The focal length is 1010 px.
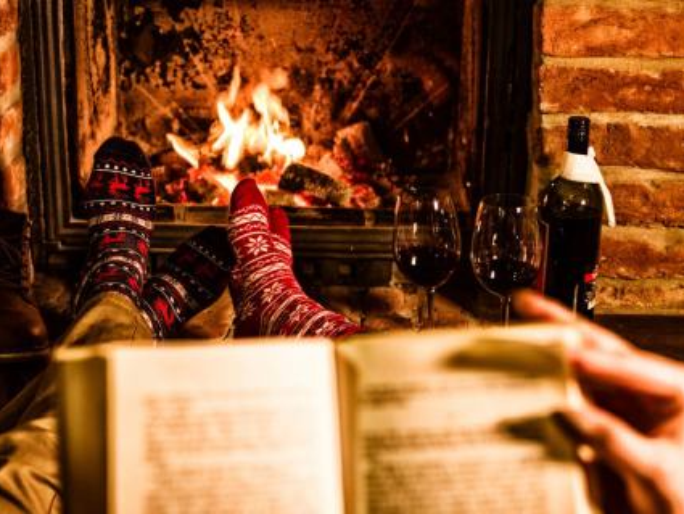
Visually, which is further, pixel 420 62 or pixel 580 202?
pixel 420 62

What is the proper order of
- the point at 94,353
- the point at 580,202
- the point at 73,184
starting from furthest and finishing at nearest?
the point at 73,184
the point at 580,202
the point at 94,353

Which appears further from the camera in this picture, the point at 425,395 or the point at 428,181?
the point at 428,181

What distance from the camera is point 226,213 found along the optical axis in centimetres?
170

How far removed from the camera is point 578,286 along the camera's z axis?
1356 mm

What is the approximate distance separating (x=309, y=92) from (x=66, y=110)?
1.51 ft

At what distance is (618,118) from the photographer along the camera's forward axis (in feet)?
4.91

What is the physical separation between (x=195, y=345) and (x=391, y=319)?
1.09 m

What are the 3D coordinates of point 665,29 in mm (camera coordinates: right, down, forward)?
(460, -323, 1457)

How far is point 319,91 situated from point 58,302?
61cm

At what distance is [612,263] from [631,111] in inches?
9.0

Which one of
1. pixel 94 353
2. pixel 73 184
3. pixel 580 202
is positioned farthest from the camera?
pixel 73 184

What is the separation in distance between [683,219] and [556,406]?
3.51 feet

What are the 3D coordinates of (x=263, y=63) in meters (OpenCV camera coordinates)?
(-0.14, -0.35, 1.84)

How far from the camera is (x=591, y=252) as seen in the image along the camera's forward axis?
4.47 ft

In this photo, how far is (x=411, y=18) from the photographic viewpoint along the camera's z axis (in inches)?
70.7

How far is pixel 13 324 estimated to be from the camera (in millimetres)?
1412

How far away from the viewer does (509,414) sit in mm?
542

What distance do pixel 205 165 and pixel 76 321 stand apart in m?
0.60

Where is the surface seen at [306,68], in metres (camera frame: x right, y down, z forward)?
(-0.06, -0.34, 1.85)

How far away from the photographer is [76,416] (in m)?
0.54

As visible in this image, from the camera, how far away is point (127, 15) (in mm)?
1784
